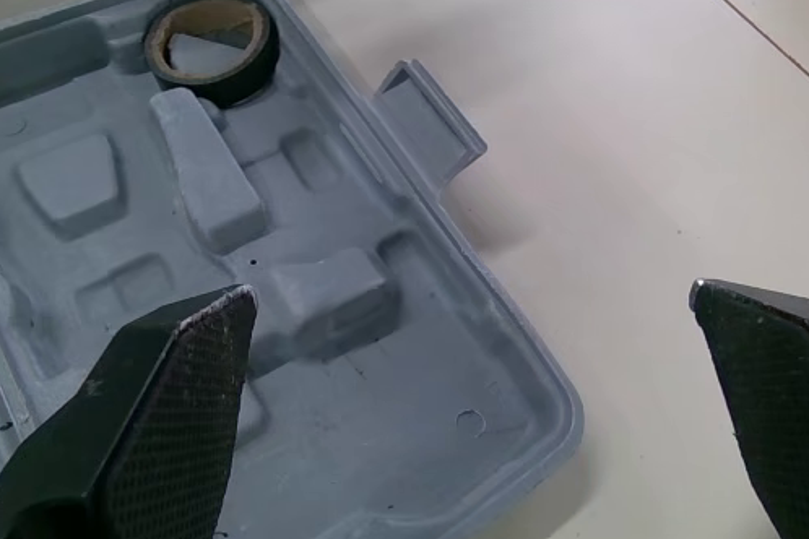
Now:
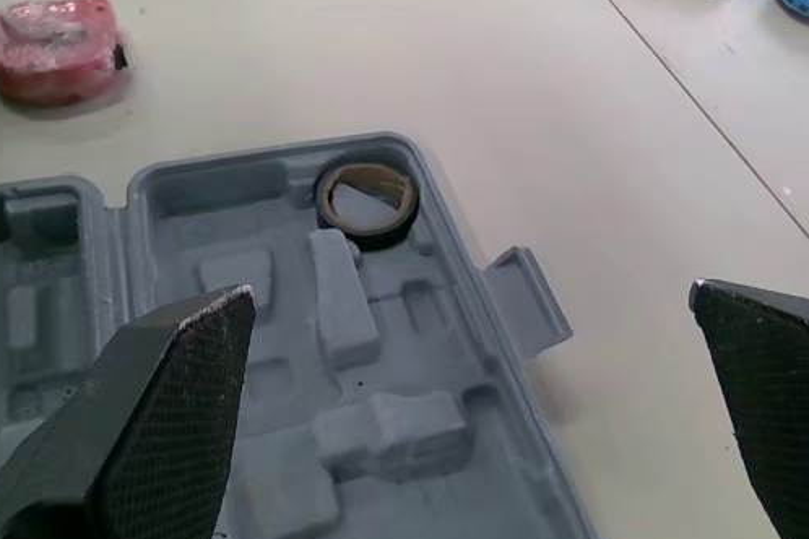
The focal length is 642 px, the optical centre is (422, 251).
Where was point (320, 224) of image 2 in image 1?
[162, 87]
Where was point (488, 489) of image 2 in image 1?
[427, 343]
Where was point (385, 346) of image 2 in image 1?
[274, 213]
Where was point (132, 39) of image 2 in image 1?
out of view
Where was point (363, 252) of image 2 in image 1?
[223, 110]
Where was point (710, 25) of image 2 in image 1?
out of view
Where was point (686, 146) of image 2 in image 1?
out of view
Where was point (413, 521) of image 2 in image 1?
[350, 399]
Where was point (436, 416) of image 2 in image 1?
[349, 278]
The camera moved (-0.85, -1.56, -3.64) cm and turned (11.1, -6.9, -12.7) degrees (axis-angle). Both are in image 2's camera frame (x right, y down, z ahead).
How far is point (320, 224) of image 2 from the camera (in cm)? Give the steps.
In image 1: (162, 87)
Lens distortion: small
With the camera's turn undone = (162, 87) rotated by (-11.1, 6.9, 12.7) degrees = (281, 177)
Disparity in y = 177 − 224 = -47 px
Pixels from centre = 177 − 251 = -74 px
Depth = (focal length × move down − pixels from centre × move ahead) ÷ disparity = (642 × (-1.56) − (-74) × (-3.64)) ÷ (-47) = (-1001.52 − 269.36) ÷ (-47) = -1270.88 ÷ (-47) = 27.0 cm
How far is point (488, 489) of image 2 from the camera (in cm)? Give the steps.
In image 1: (427, 343)
Lens distortion: small
With the camera's turn undone = (427, 343) rotated by (-11.1, 6.9, 12.7) degrees = (471, 483)
Disparity in x = 471 − 488 = -17 px
Pixels from centre = 471 − 422 = 49 px
Depth = (focal length × move right − pixels from centre × move ahead) ÷ disparity = (642 × (-0.85) − 49 × (-3.64)) ÷ (-17) = (-545.7 − (-178.36)) ÷ (-17) = -367.34 ÷ (-17) = 21.6 cm
